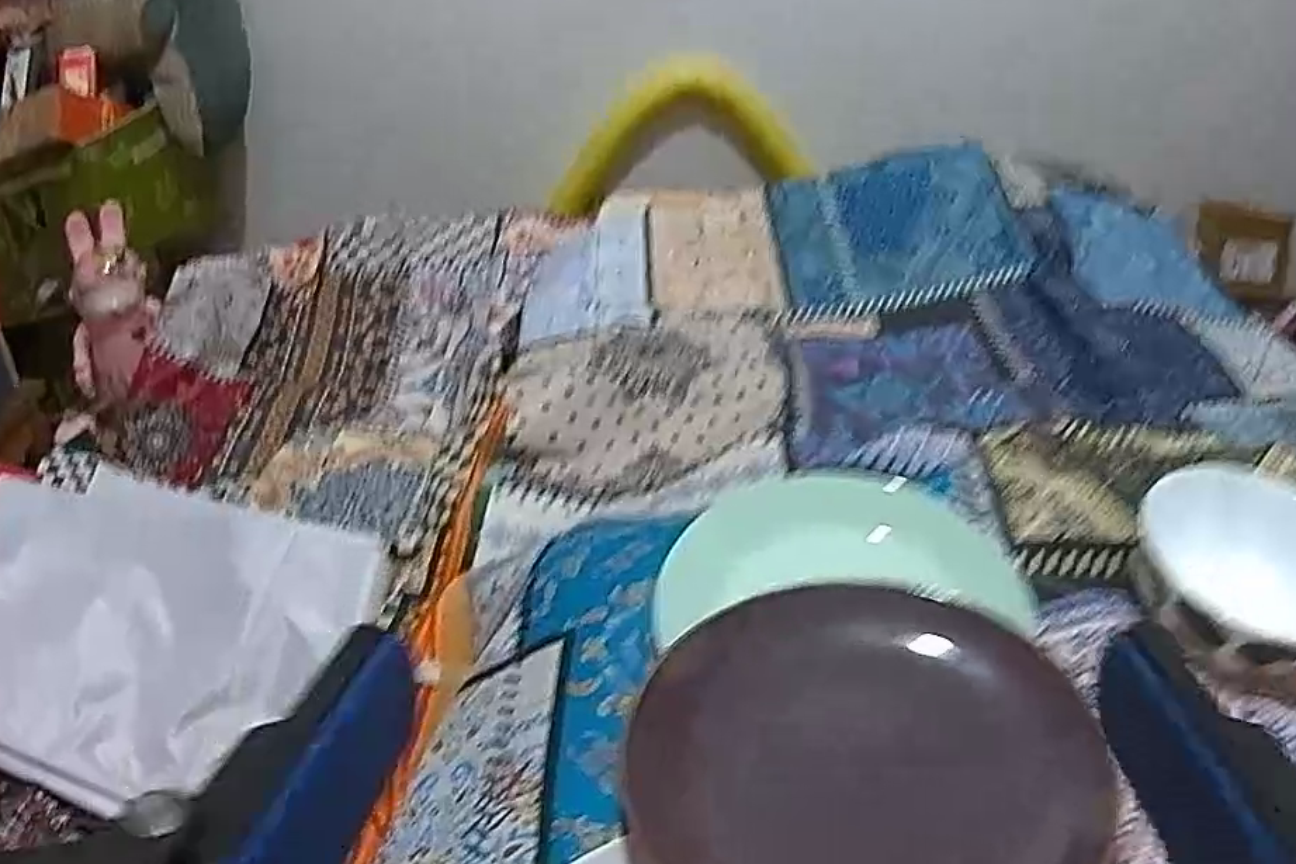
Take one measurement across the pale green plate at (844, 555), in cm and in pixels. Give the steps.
True size ≈ 18.0 cm
Edge pixels: (660, 569), (1011, 556)
Size in pixels = √((1011 − 660)² + (569 − 556)²) = 351 px
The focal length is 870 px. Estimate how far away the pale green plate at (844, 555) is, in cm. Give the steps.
Depth = focal length × true size / size in pixels = 870 × 18.0 / 351 = 44.6 cm
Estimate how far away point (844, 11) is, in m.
1.510
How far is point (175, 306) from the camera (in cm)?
77.3
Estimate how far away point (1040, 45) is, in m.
1.573
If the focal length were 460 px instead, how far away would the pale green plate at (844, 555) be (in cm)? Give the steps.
Depth = focal length × true size / size in pixels = 460 × 18.0 / 351 = 23.6 cm
